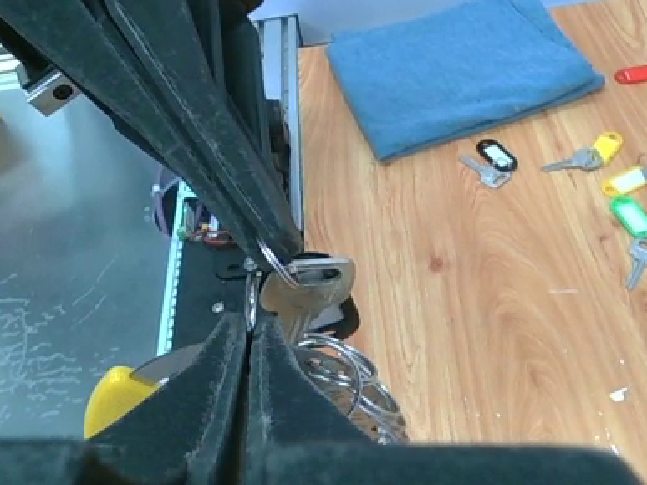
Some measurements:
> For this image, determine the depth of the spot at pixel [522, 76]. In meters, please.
From the lens, the spot at pixel [522, 76] is about 0.67 m away.
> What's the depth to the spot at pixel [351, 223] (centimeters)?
In camera coordinates, the spot at pixel [351, 223] has a depth of 62 cm.
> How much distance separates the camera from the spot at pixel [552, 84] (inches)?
The distance from the camera to the spot at pixel [552, 84] is 26 in.
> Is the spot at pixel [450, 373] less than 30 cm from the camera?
no
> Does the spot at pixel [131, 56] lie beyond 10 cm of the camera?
yes
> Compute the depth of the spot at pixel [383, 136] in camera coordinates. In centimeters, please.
Looking through the camera, the spot at pixel [383, 136] is about 66 cm away.
